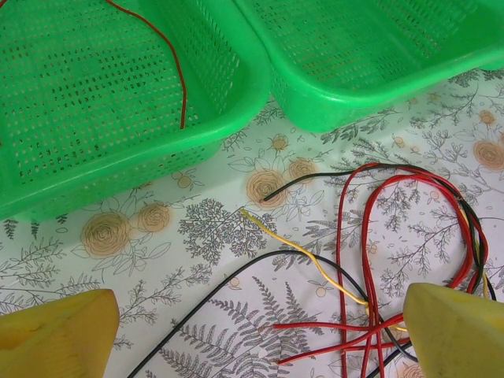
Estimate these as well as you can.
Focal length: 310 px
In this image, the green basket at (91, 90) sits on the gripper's left.
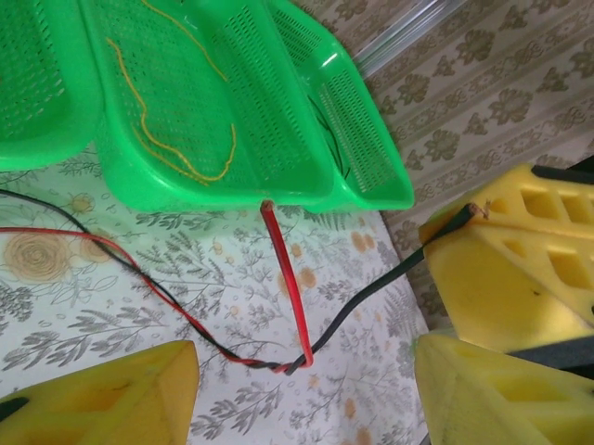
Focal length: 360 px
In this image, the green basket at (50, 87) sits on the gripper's left.
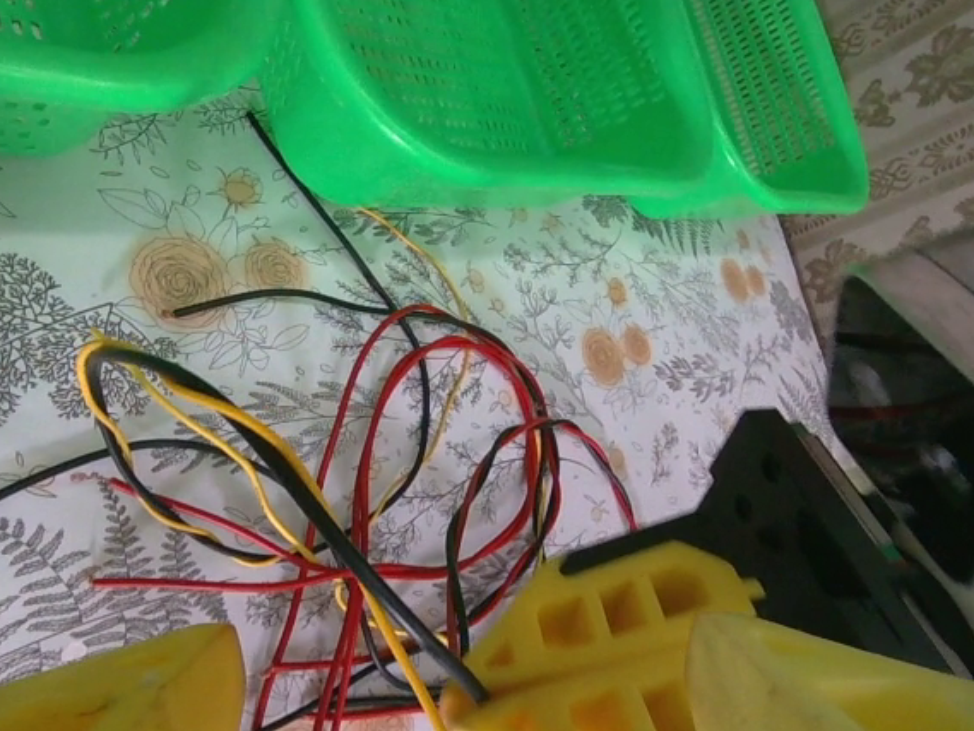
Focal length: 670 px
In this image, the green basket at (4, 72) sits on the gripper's left.
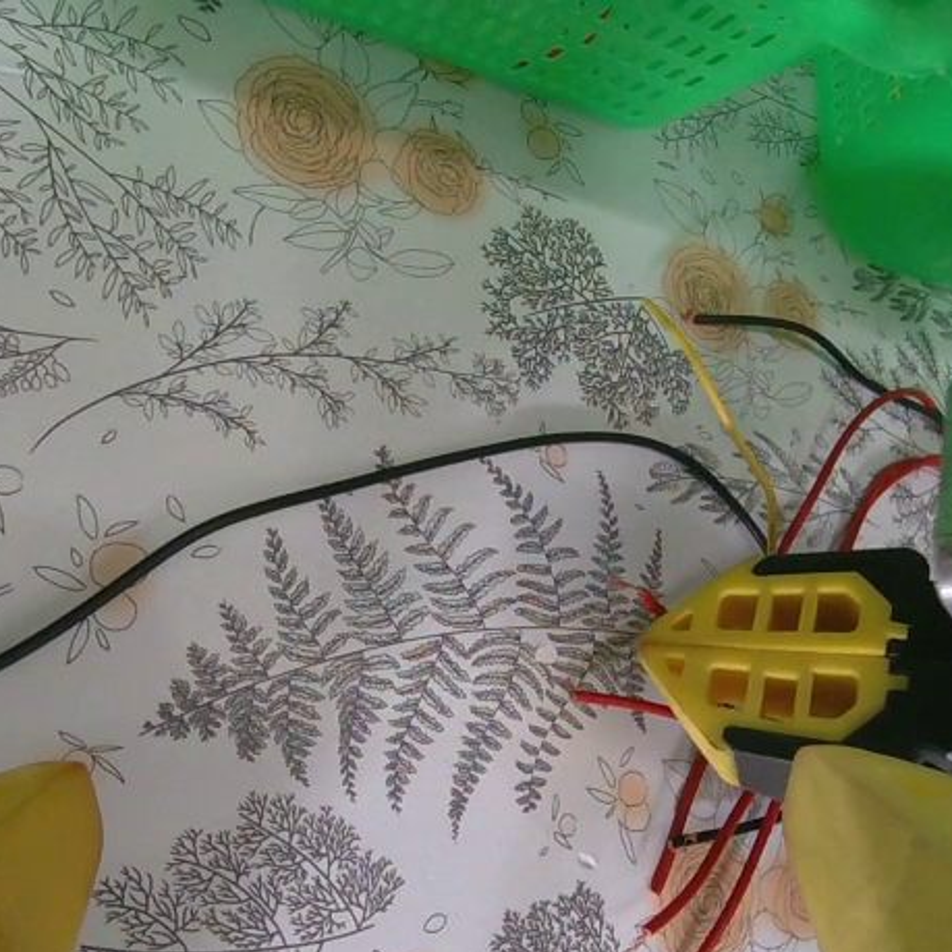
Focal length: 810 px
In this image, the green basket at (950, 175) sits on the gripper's right.
